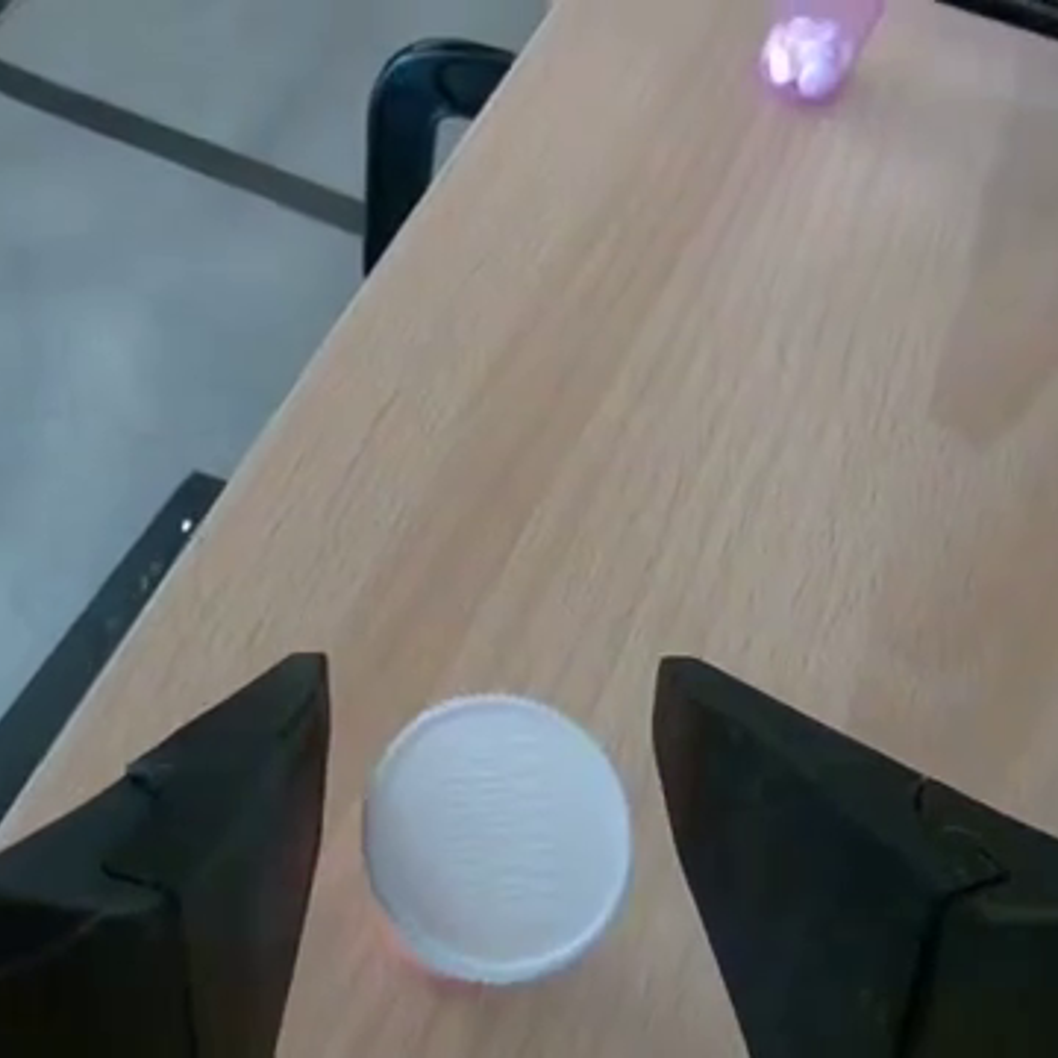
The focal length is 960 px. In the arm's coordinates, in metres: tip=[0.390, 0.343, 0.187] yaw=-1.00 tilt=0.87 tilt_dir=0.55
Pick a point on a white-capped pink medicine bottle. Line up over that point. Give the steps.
White-capped pink medicine bottle: at (495, 839)
Spot straight below the gripper: (483, 802)
Error right in the picture ~ -0.005 m
Error up in the picture ~ -0.018 m
Picture right, in the arm's axes = (cos(yaw), sin(yaw)) = (cos(-1.00), sin(-1.00)) = (0.540, -0.841)
Picture up, in the arm's axes = (-sin(yaw), cos(yaw)) = (0.841, 0.540)
Move = error right * picture right + error up * picture up = -0.005 * (0.540, -0.841) + (-0.018) * (0.841, 0.540) = (-0.018, -0.006) m
Target = tip + move = (0.390, 0.343) + (-0.018, -0.006) = (0.372, 0.337) m
Length of the move = sqrt((-0.018)**2 + (-0.006)**2) = 0.019 m
Lined up before moving (within 0.02 m)? 0.019 < 0.02, so yes
